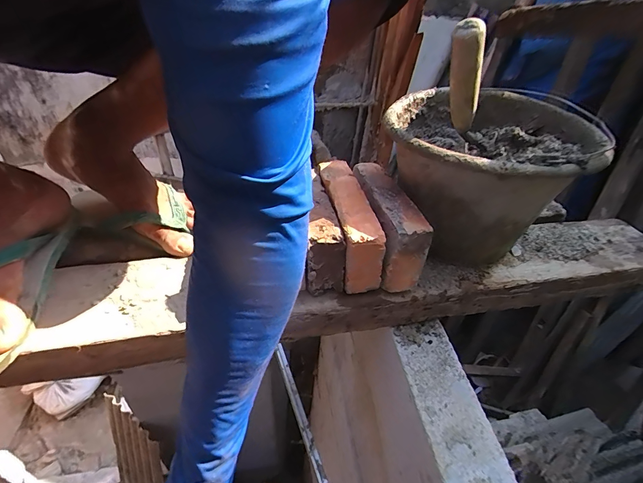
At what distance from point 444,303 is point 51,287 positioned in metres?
0.469

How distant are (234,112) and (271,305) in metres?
0.127

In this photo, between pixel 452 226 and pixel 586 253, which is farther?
pixel 586 253

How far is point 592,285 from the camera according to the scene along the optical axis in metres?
0.486

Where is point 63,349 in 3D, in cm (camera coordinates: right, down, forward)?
(-25.9, 10.8, 33.6)

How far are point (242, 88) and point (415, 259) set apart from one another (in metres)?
0.272

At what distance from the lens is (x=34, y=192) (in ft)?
1.297

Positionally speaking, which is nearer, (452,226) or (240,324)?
(240,324)

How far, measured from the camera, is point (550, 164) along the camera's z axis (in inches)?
12.56

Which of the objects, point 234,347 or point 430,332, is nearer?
point 234,347

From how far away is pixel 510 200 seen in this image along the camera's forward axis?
35.8 centimetres

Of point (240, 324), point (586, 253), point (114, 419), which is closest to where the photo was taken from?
point (240, 324)

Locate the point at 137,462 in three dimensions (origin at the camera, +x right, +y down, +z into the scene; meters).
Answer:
(-0.753, 0.903, 1.370)

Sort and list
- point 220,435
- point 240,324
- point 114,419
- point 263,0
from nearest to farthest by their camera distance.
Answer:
point 263,0 < point 240,324 < point 220,435 < point 114,419

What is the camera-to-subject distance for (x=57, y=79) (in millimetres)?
1813

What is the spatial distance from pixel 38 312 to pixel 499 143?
568 mm

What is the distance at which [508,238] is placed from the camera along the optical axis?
420 mm

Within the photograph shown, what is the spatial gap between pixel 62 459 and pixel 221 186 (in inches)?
98.20

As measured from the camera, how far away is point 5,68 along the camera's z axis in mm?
1766

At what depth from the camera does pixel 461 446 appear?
13.54 inches

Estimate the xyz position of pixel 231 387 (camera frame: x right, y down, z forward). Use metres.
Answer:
(-0.067, 0.109, 0.250)

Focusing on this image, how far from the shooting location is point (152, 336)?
1.159 ft

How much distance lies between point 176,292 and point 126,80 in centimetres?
24.1
